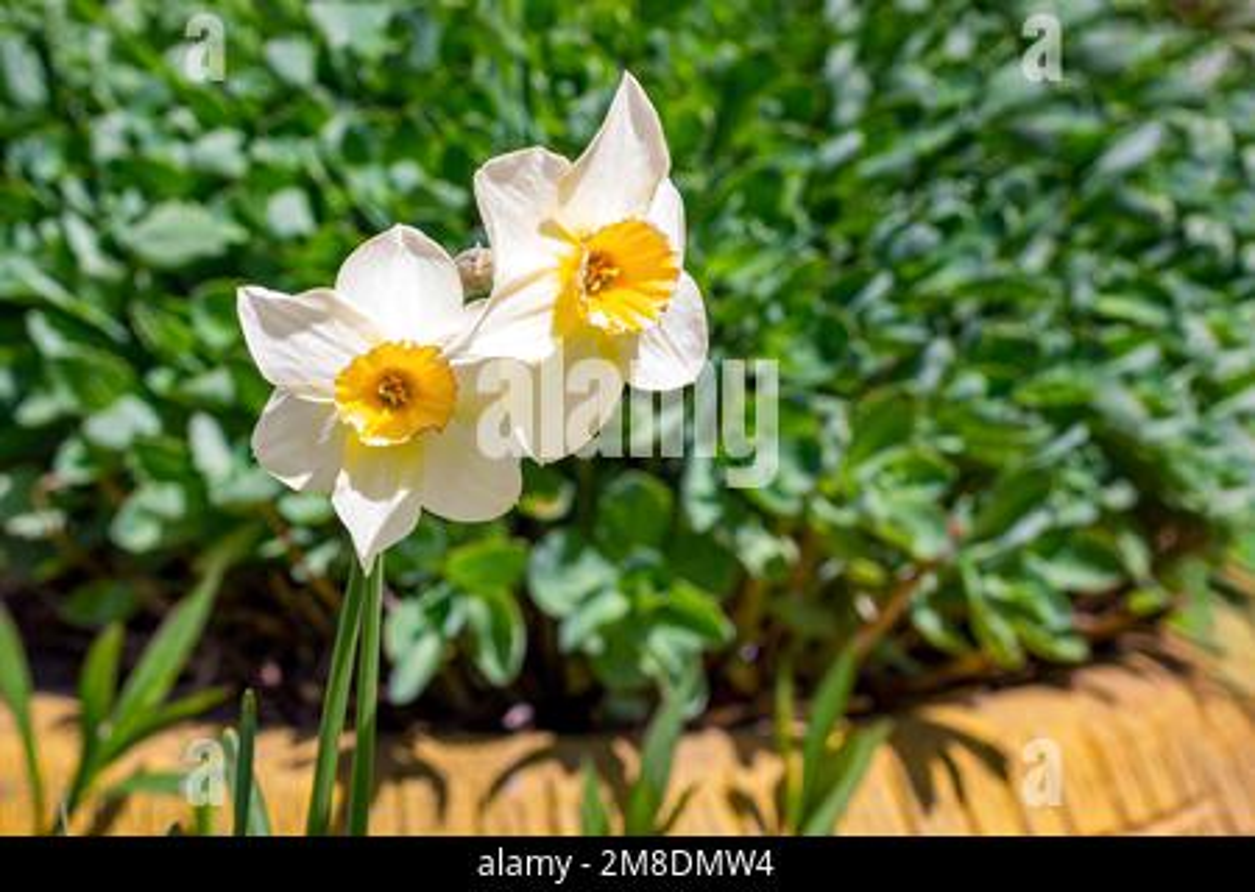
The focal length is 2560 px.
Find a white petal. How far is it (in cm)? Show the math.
Pixel: (617, 165)
Edge pixels: (584, 229), (648, 98)
Size in pixels = √((648 − 584)² + (229 − 98)²) = 146 px
Real size ≈ 3.0 cm
Distance = focal length × real size / size in pixels = 2560 × 3.0 / 146 = 52.6 cm
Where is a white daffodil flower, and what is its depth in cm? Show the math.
Pixel: (589, 271)
Edge pixels: (578, 447), (626, 76)
Size in pixels = √((626 − 578)² + (447 − 76)²) = 374 px
Real size ≈ 7.8 cm
Distance = focal length × real size / size in pixels = 2560 × 7.8 / 374 = 53.4 cm
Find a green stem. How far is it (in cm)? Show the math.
Pixel: (366, 706)
Edge pixels: (358, 834), (380, 556)
Size in pixels = √((380 − 358)² + (834 − 556)²) = 279 px
Real size ≈ 6.6 cm
Distance = focal length × real size / size in pixels = 2560 × 6.6 / 279 = 60.6 cm
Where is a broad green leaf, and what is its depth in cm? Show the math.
Pixel: (179, 235)
Edge pixels: (121, 238), (241, 229)
Size in pixels = √((241 − 121)² + (238 − 229)²) = 120 px
Real size ≈ 3.9 cm
Distance = focal length × real size / size in pixels = 2560 × 3.9 / 120 = 83.2 cm
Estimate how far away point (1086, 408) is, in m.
0.882
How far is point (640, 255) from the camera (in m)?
0.528
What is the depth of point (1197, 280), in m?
0.937
